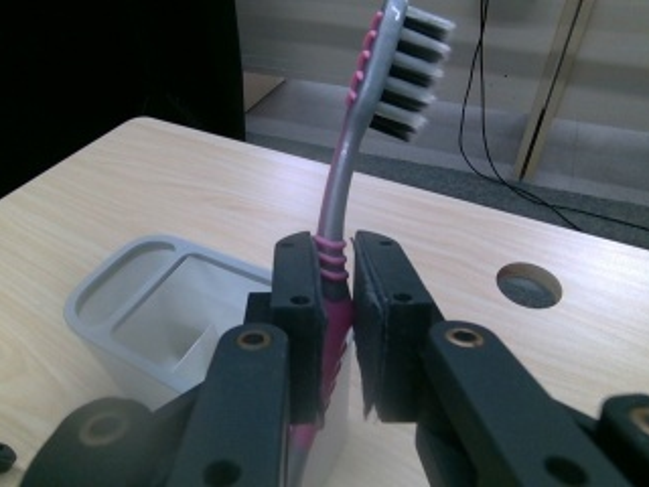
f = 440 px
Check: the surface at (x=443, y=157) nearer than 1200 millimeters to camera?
no
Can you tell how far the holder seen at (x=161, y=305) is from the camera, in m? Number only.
0.256
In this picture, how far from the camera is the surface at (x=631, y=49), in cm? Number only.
124.6
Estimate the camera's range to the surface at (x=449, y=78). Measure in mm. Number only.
1478
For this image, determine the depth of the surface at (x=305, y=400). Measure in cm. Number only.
8.2
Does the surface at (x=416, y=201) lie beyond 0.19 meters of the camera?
yes
